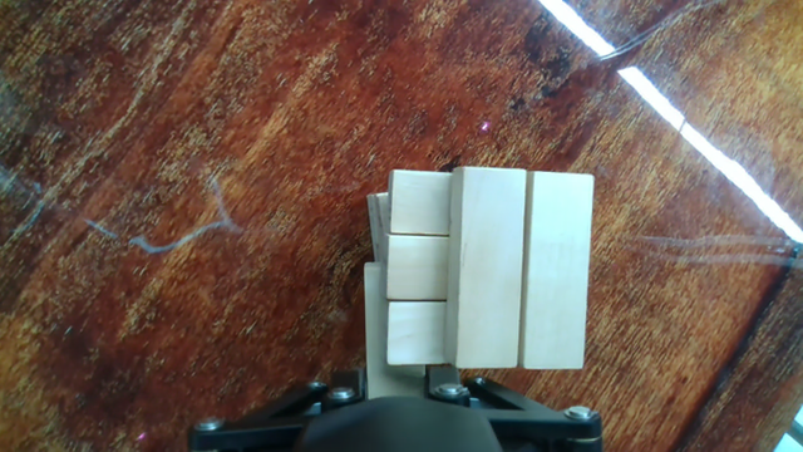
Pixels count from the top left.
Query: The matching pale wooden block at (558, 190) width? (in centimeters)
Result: about 2.5 cm
